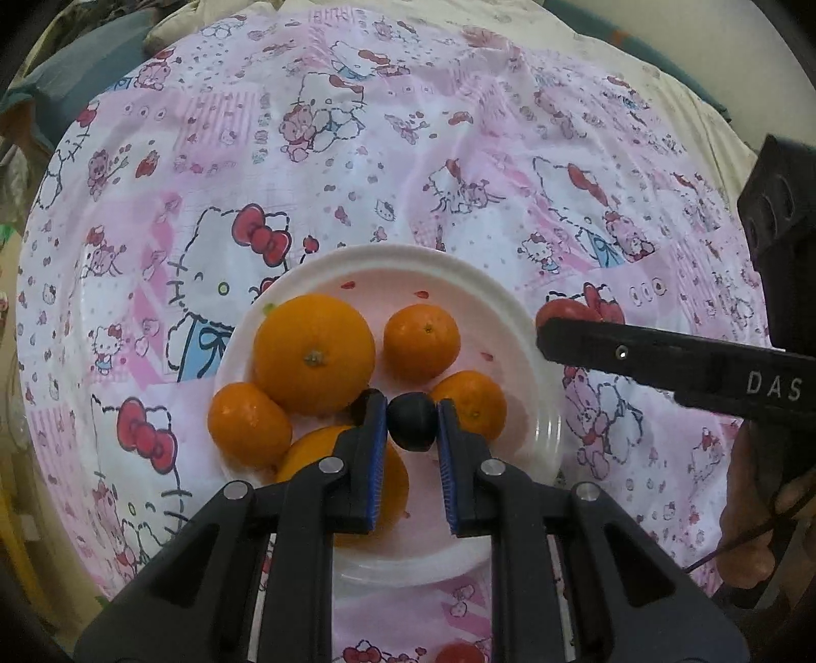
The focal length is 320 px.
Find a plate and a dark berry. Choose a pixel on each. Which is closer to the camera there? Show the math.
Plate: pixel (525, 326), depth ≈ 18.7 cm
Dark berry: pixel (412, 421), depth ≈ 11.3 cm
Depths: 11.3 < 18.7
Answer: dark berry
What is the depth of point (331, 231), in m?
0.204
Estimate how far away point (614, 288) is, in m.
0.225
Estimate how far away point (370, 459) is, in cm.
8.2
